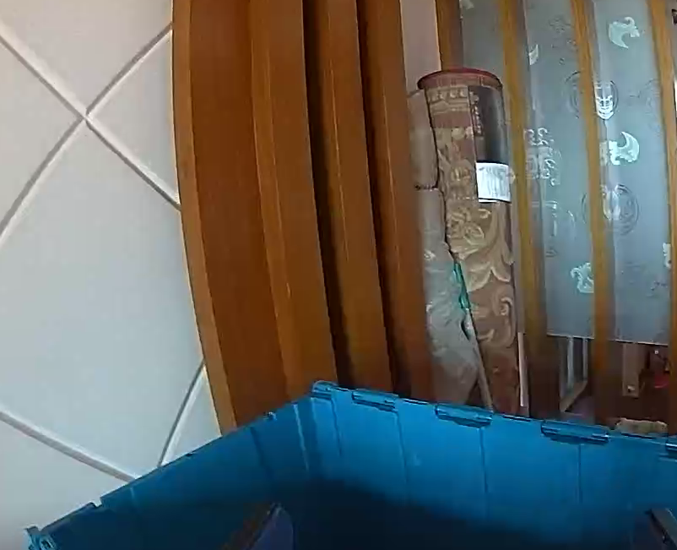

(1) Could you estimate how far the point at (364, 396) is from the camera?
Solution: 577 millimetres
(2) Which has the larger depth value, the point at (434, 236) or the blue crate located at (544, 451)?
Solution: the point at (434, 236)
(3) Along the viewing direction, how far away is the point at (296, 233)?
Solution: 845 millimetres
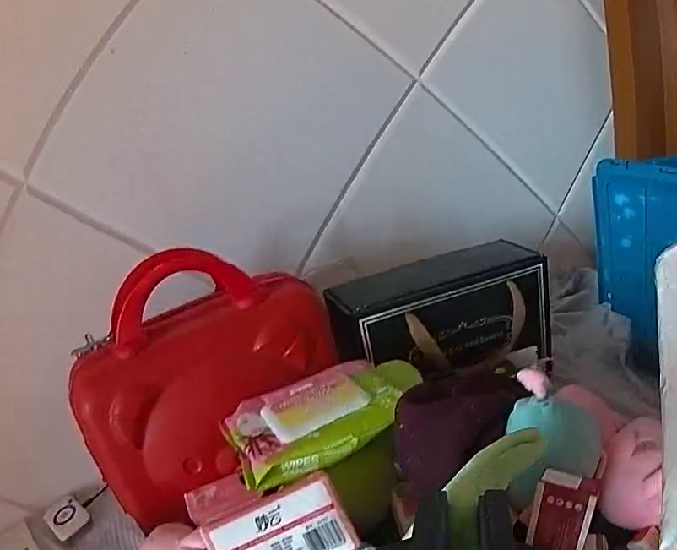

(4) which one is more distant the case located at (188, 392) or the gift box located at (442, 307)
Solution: the gift box
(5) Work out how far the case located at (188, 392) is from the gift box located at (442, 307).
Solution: 312 millimetres
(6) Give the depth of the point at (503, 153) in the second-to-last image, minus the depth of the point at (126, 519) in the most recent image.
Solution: 645 millimetres
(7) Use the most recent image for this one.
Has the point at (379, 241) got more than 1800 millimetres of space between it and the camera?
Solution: no
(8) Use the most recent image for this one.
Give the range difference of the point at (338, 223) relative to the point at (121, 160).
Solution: 156 millimetres
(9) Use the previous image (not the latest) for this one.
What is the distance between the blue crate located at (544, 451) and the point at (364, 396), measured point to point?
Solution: 221 millimetres
